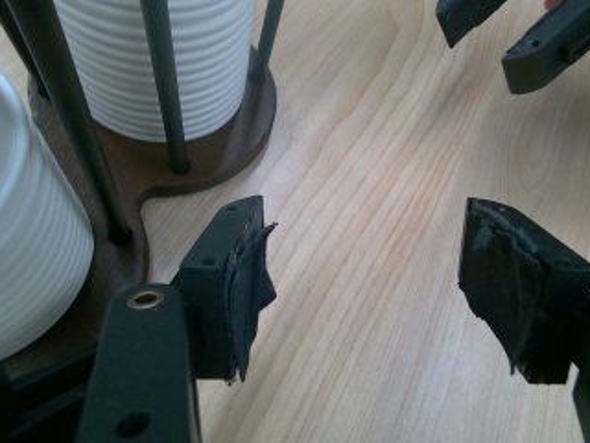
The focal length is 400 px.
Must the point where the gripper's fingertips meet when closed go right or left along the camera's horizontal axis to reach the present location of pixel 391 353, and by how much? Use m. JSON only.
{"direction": "right", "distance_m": 0.024}

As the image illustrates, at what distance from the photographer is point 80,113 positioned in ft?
0.310

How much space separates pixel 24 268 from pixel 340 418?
0.118 meters

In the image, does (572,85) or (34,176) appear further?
(572,85)

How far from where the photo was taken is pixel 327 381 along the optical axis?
0.523 feet

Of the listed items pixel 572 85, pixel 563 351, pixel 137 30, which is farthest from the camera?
pixel 572 85

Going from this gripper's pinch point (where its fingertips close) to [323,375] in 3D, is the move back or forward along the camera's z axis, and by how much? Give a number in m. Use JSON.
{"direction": "forward", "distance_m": 0.048}

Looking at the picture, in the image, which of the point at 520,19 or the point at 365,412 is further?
the point at 520,19

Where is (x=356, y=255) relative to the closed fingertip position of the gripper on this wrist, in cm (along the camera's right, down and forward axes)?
(1.1, 0.8, 7.3)

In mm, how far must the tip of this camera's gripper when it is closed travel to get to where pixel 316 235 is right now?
74

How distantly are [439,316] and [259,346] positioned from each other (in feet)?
0.276

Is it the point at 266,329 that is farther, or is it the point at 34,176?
the point at 266,329

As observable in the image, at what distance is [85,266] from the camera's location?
5.70 inches

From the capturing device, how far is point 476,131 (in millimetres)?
239

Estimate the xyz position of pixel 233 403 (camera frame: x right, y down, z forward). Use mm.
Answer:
(-23, 67, 150)

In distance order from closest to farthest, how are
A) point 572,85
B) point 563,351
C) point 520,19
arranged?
point 563,351 → point 572,85 → point 520,19

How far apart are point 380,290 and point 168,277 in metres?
0.092

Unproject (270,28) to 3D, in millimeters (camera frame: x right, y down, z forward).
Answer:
(-11, -85, 176)

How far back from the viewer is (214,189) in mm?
186

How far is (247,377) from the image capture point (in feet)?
0.507

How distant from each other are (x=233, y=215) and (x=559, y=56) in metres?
0.143

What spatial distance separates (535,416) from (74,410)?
186 mm

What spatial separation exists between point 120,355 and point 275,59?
204 mm

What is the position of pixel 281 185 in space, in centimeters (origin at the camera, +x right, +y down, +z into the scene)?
(-0.6, -1.7, 19.4)

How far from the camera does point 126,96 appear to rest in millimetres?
153

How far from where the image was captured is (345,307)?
174mm

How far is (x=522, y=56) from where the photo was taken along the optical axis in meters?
0.145
